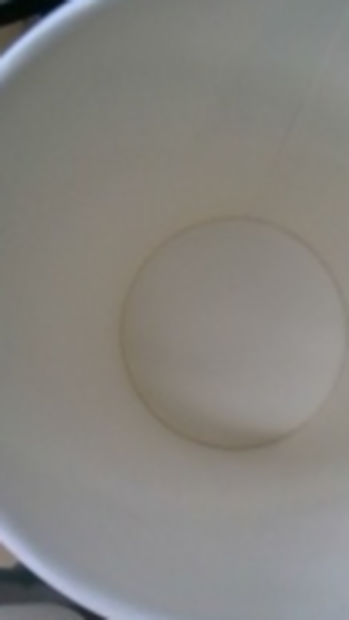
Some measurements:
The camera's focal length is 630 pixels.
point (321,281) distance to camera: 10.9 centimetres
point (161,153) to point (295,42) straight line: 2.1 centimetres
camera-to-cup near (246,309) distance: 10.6 centimetres
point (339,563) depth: 6.9 centimetres
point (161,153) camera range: 8.5 centimetres
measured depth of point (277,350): 10.8 centimetres
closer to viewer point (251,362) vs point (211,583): Point (211,583)
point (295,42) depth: 7.4 centimetres
